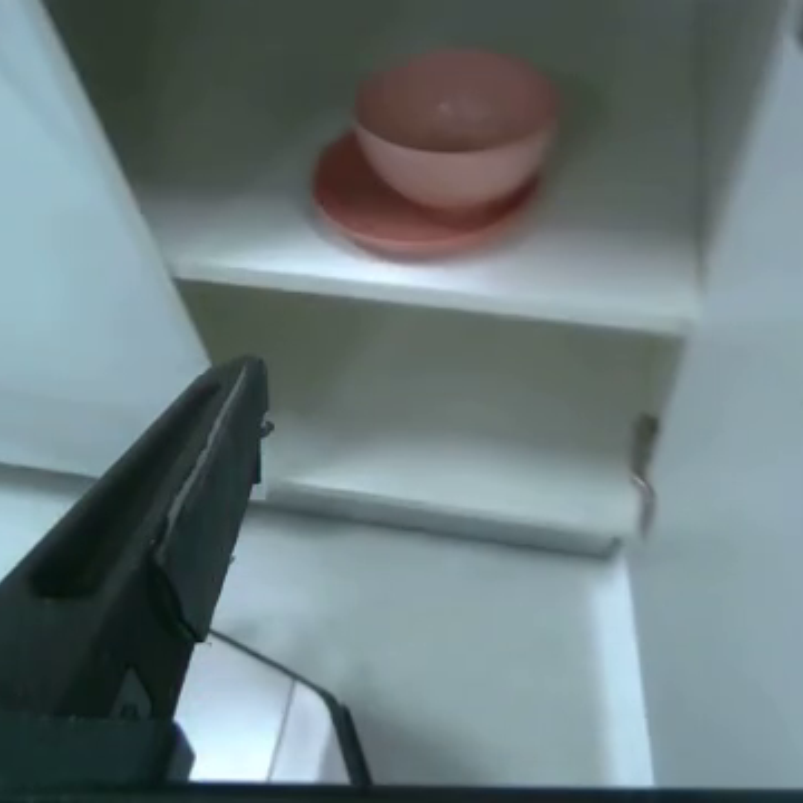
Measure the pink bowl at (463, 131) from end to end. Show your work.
Physical size ≈ 14.8 cm
Opposite edges: (358, 124), (552, 137)
Size in pixels = sqrt((552 - 358)^2 + (137 - 124)^2) = 194 px
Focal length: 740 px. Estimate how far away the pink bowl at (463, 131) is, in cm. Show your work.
Depth = focal length * physical size / size in pixels = 740 * 14.8 / 194 = 56.5 cm
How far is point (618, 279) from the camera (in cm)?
50.8
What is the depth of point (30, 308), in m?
0.54
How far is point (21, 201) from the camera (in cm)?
45.5
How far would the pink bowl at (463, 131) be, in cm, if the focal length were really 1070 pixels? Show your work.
Depth = focal length * physical size / size in pixels = 1070 * 14.8 / 194 = 81.6 cm
